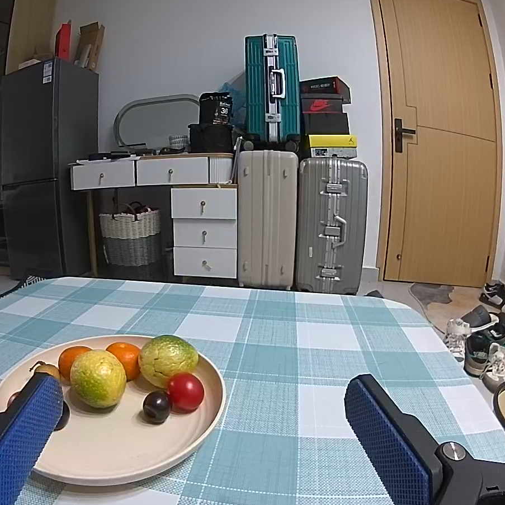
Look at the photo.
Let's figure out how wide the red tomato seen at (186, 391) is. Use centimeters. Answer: 3.0cm
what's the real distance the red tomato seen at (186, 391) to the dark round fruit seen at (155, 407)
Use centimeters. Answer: 3.0cm
